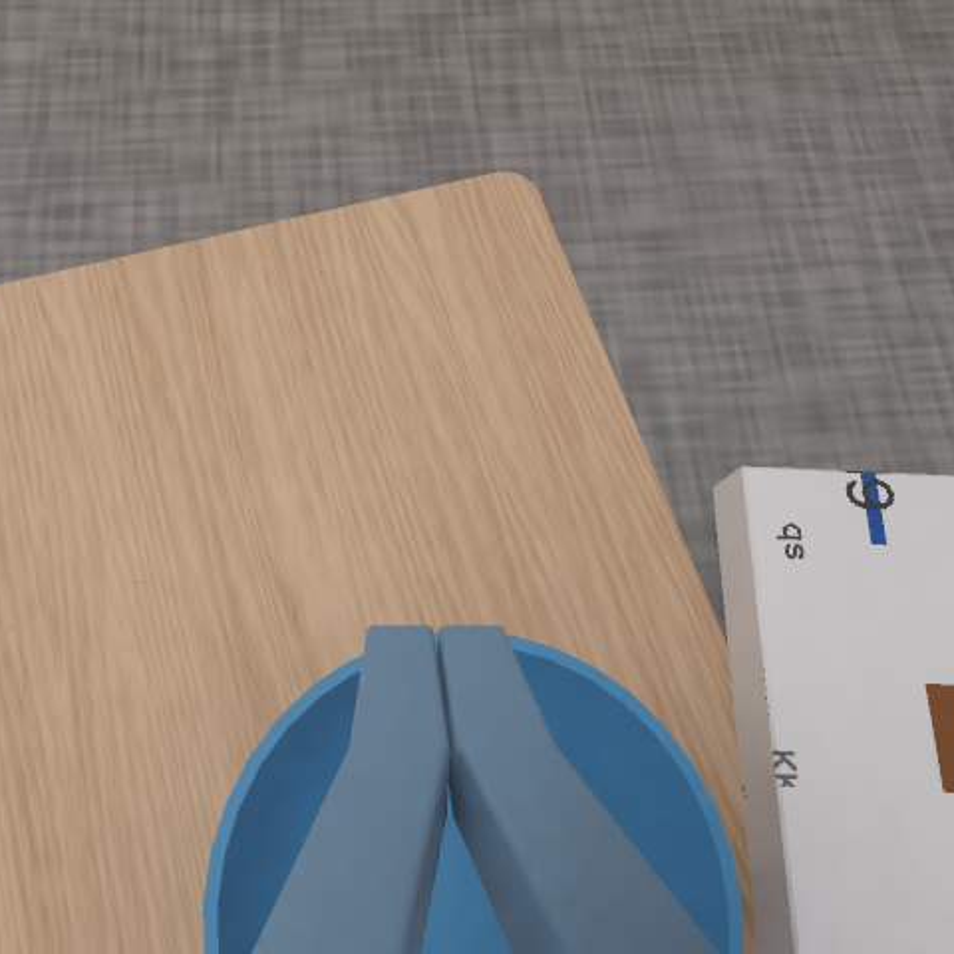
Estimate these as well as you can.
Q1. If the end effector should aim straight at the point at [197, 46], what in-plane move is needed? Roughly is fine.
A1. 70 mm left and 110 mm up.

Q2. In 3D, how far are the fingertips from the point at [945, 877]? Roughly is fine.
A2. The point at [945, 877] is 163 mm away.

